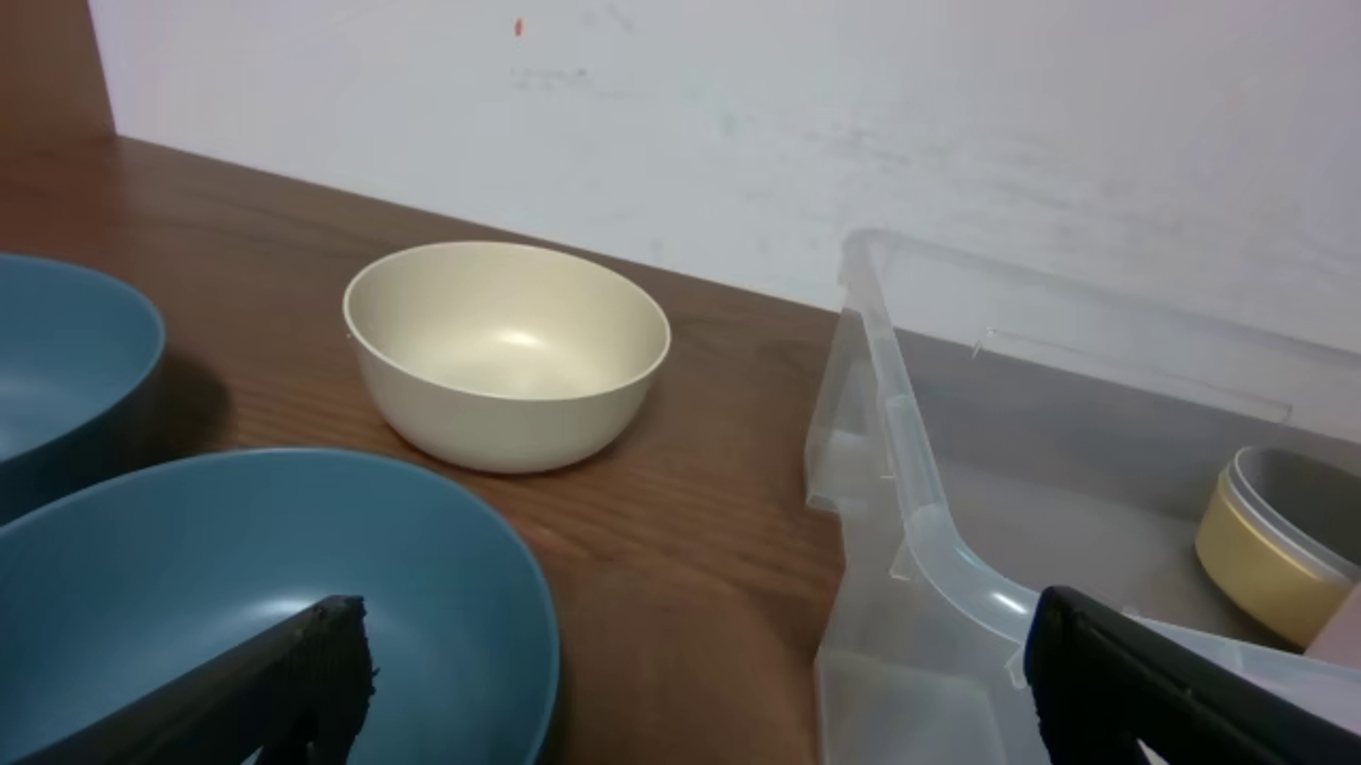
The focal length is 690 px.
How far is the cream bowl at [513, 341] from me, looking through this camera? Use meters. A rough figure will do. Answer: 0.44 meters.
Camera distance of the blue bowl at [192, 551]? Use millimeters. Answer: 245 millimeters.
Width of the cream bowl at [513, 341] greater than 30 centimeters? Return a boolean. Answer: False
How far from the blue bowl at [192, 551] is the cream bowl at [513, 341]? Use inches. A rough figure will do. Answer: 9 inches.
